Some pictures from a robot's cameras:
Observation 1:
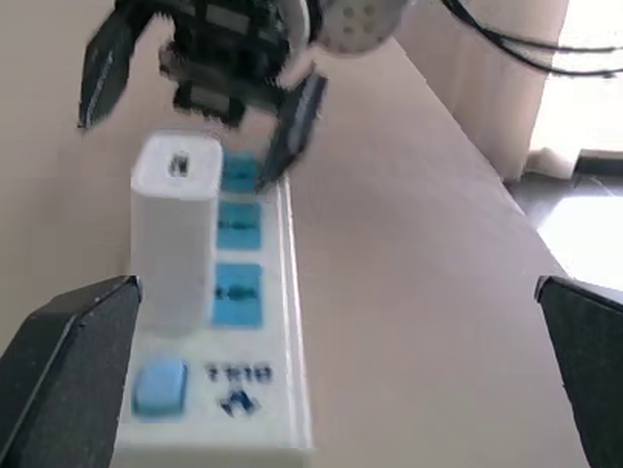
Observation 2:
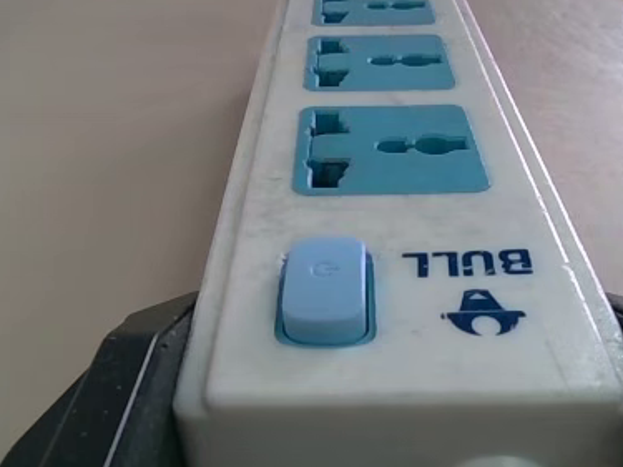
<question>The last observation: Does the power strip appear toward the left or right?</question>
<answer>Right</answer>
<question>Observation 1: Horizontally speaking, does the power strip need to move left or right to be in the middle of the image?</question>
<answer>Right</answer>
